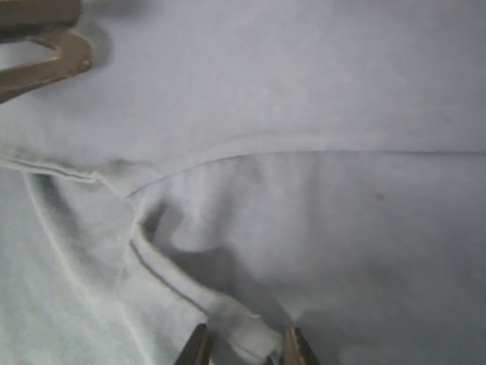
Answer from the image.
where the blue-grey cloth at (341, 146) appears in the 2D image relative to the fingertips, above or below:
above
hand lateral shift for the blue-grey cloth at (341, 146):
right 37 millimetres
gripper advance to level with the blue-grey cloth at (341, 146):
35 millimetres
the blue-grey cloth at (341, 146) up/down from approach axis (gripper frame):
up 56 millimetres
